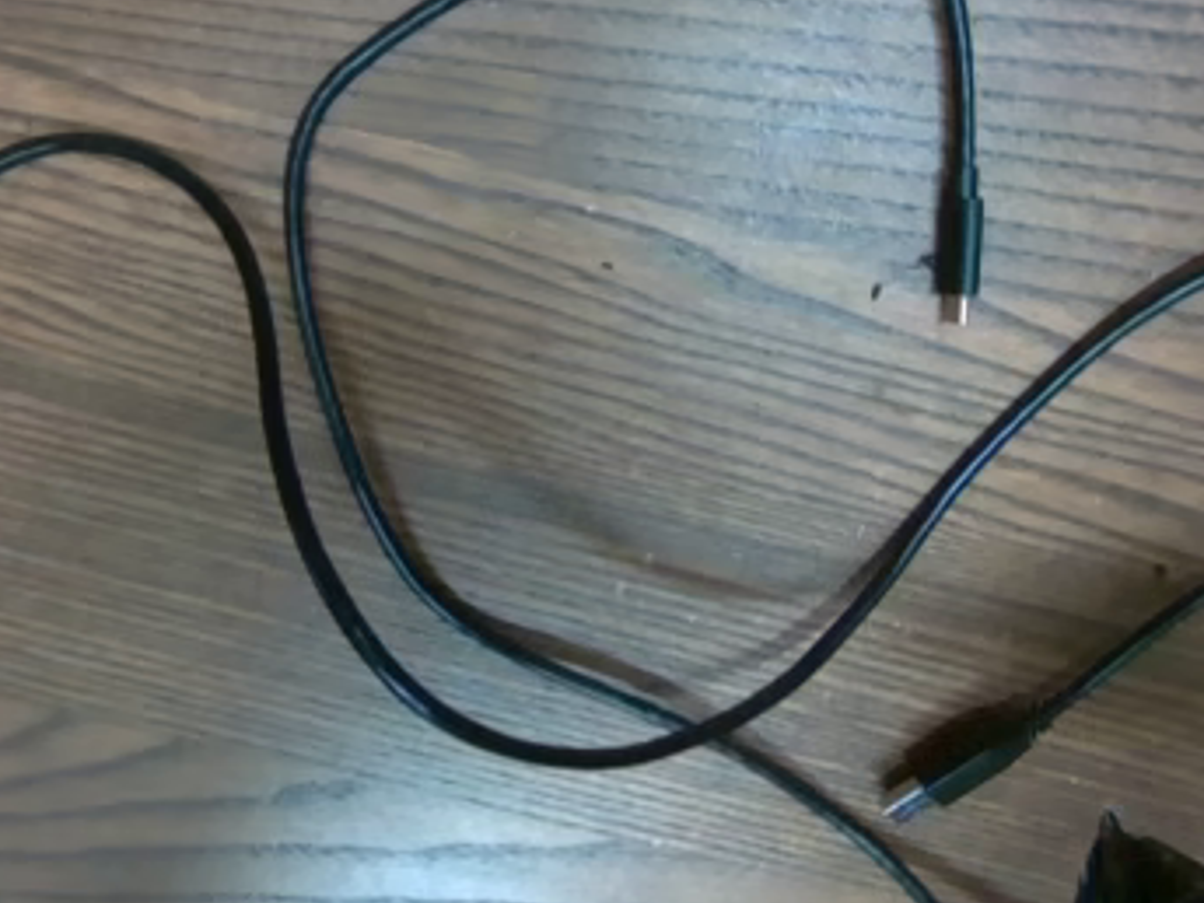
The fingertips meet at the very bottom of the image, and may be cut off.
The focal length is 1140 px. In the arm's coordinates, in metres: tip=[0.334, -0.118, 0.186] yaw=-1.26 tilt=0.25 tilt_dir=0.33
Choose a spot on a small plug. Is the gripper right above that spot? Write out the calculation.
Small plug: pixel (967, 750)
Where the gripper would land: (539, 465)
Gap right in the image ≈ 0.111 m
Gap up in the image ≈ -0.071 m
Image right, in the arm's axes = (cos(yaw), sin(yaw)) = (cos(-1.26), sin(-1.26)) = (0.306, -0.952)
Image up, in the arm's axes = (-sin(yaw), cos(yaw)) = (0.952, 0.306)
Move = gap right × image right + gap up × image up = 0.111 × (0.306, -0.952) + (-0.071) × (0.952, 0.306) = (-0.034, -0.127) m
Goal = tip + move = (0.334, -0.118) + (-0.034, -0.127) = (0.300, -0.245) m
Length of the move = √((-0.034)² + (-0.127)²) = 0.131 m
Lined up (within 0.02 m)? 0.131 ≥ 0.02, so no
